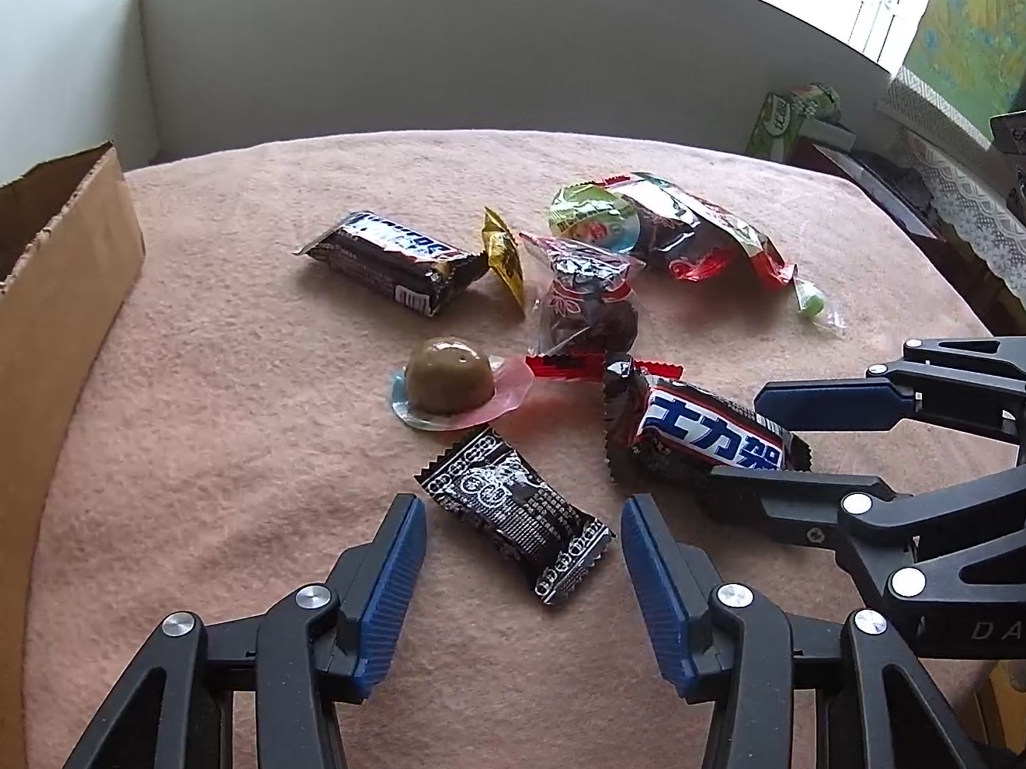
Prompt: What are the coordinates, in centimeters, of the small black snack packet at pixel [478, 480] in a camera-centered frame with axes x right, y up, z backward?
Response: [-1.2, -2.6, -12.4]

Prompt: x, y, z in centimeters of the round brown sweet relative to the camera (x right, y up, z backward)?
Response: [-2.2, 0.1, -14.0]

